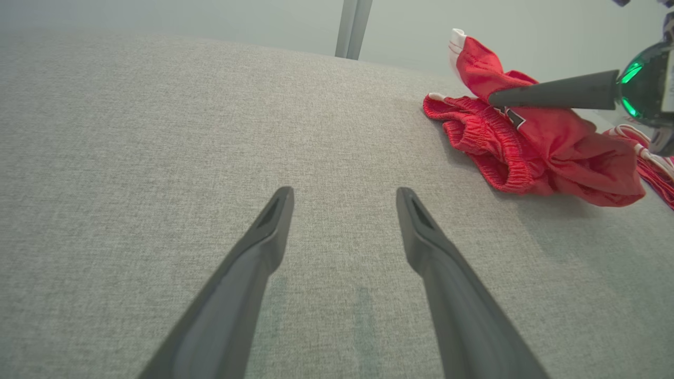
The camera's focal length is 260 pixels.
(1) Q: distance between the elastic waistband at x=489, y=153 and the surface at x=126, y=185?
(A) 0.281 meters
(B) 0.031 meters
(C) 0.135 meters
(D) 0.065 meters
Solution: A
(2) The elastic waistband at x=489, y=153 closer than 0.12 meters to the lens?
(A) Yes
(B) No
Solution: B
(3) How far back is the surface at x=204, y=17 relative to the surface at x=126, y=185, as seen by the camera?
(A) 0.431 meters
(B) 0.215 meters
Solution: A
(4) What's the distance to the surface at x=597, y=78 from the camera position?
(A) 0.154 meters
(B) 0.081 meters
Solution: A
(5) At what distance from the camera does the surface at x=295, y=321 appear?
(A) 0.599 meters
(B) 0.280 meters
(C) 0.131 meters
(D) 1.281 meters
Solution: C
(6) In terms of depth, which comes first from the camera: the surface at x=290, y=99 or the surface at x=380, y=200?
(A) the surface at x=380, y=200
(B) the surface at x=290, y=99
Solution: A
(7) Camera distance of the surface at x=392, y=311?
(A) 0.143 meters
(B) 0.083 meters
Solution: A
